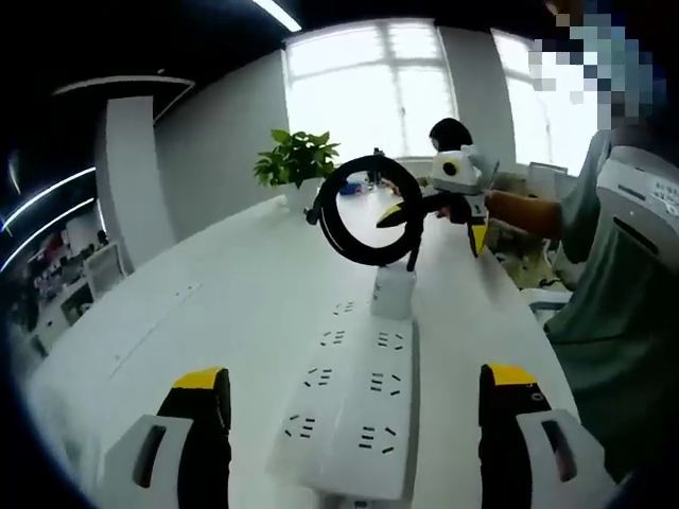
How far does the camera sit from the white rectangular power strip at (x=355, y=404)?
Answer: Depth: 5.3 in.
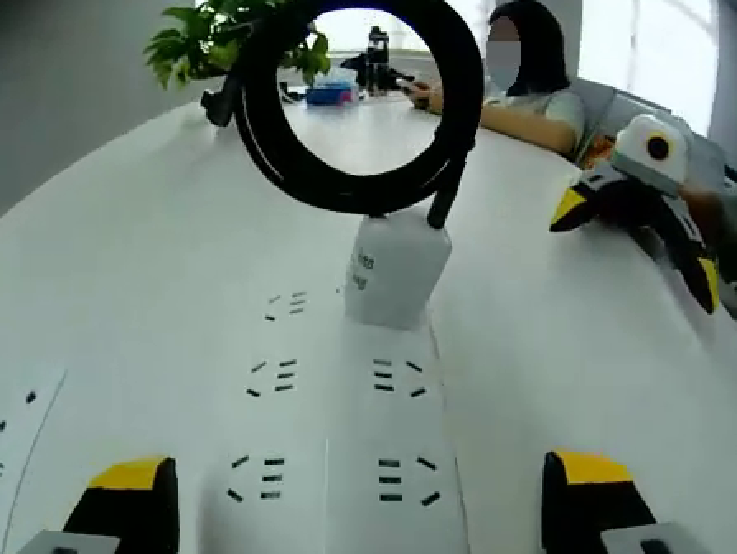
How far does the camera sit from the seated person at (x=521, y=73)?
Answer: Depth: 27.6 in.
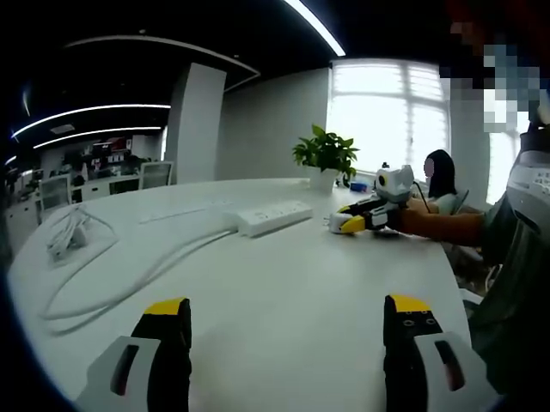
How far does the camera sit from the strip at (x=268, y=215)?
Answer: Depth: 13.5 in.
